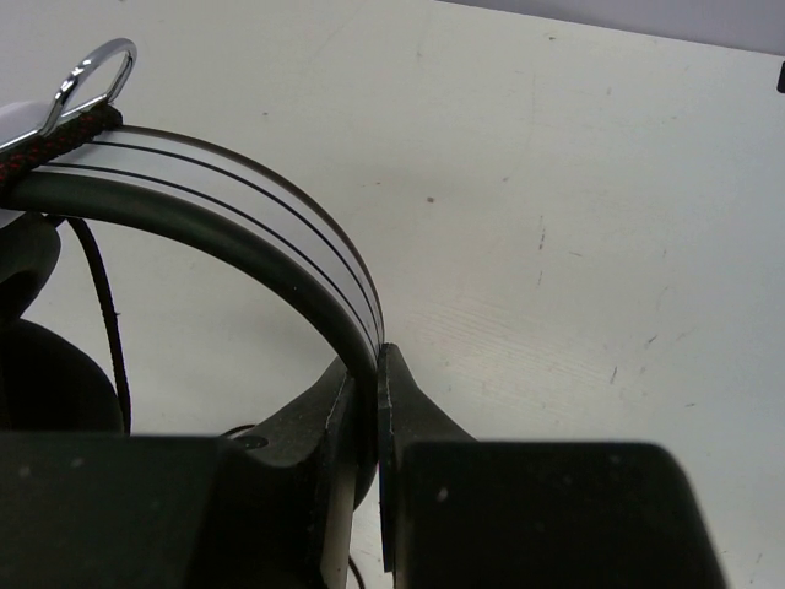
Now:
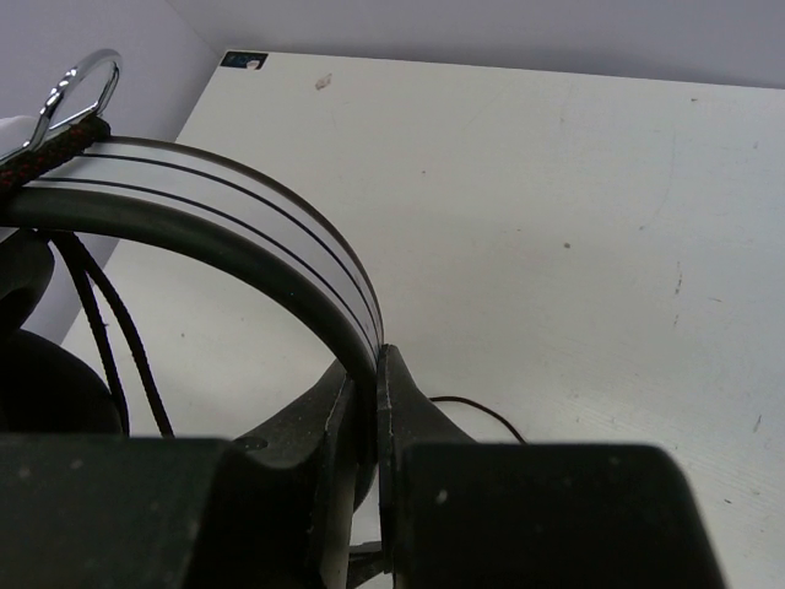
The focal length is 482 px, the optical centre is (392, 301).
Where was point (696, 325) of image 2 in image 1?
[559, 282]
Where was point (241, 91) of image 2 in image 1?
out of view
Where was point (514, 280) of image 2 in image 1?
[376, 241]
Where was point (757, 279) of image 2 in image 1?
[612, 231]
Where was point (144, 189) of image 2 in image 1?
moved
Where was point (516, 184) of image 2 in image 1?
[373, 130]
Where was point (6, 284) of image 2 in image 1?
moved
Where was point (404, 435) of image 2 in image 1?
on the gripper
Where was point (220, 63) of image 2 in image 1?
out of view
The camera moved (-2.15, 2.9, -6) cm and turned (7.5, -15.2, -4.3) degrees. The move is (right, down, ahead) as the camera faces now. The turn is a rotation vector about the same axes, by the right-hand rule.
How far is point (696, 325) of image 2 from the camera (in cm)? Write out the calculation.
In image 1: (559, 282)
Lens distortion: small
With the camera's turn undone = (559, 282) rotated by (-7.5, 15.2, 4.3) degrees = (721, 367)
Parallax in y = 367 − 325 = 42 px
Pixels from centre = 367 − 301 = 66 px
Depth = (focal length × move down − pixels from centre × move ahead) ÷ parallax = (482 × 2.9 − 66 × (-6)) ÷ 42 = (1397.8 − (-396)) ÷ 42 = 1793.8 ÷ 42 = 42.7 cm
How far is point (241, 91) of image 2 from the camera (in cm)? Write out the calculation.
In image 1: out of view, so can't triangulate
Estimated depth ≈ 82.3 cm
